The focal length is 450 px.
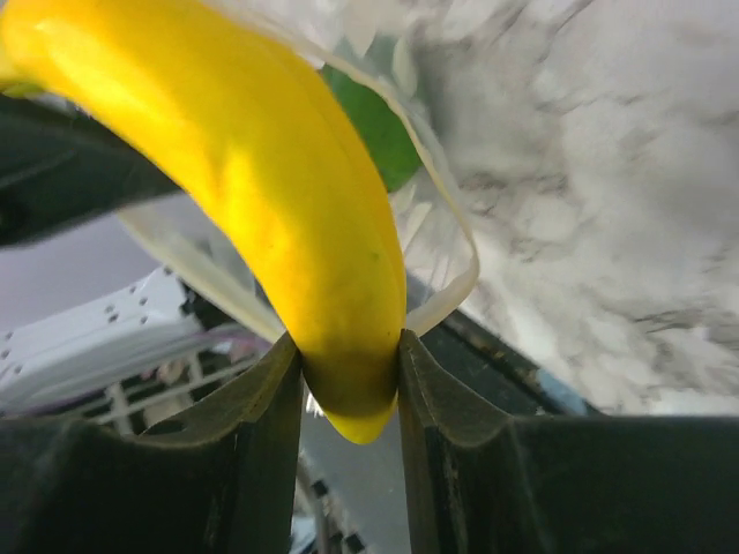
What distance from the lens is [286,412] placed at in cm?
11.2

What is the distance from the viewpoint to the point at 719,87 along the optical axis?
0.160 metres

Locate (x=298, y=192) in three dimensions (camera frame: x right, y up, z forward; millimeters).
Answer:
(-16, 19, 98)

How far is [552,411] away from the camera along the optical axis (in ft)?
0.925

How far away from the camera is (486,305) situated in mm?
303

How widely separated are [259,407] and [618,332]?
20.0 centimetres

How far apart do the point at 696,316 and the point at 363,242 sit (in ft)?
0.539

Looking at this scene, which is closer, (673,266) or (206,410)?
(206,410)

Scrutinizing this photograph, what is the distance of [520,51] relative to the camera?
0.224 metres

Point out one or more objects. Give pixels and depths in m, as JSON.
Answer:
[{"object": "banana", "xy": [255, 173], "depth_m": 0.095}]

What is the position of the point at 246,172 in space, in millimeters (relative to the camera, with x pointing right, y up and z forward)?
(-26, 22, 95)

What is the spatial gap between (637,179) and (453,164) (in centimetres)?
11.8

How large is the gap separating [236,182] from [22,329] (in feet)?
1.434

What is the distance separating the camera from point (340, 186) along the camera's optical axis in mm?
104

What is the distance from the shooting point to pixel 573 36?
199 mm

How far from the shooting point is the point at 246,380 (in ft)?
0.323

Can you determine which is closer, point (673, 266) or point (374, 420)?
point (374, 420)

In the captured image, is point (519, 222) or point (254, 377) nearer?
point (254, 377)
